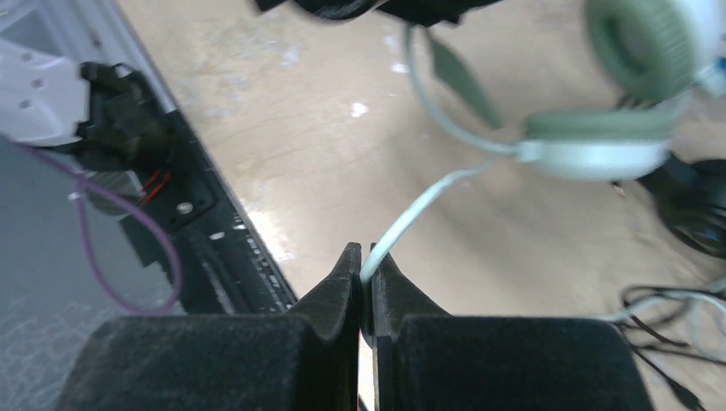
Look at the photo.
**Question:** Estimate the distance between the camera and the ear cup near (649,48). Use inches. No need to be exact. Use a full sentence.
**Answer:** The distance between the lens and the ear cup near (649,48) is 10 inches.

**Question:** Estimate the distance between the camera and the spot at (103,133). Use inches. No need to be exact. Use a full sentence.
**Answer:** The distance between the lens and the spot at (103,133) is 12 inches.

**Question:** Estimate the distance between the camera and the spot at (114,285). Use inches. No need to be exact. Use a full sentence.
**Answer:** The distance between the lens and the spot at (114,285) is 17 inches.

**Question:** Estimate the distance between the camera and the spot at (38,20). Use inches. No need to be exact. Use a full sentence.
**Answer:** The distance between the lens and the spot at (38,20) is 19 inches.

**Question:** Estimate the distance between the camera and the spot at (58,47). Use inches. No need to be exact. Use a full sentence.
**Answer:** The distance between the lens and the spot at (58,47) is 19 inches.

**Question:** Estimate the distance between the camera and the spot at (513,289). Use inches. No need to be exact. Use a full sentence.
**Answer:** The distance between the lens and the spot at (513,289) is 16 inches.

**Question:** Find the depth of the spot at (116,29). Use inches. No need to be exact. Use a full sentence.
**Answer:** The camera sees the spot at (116,29) at a depth of 19 inches.

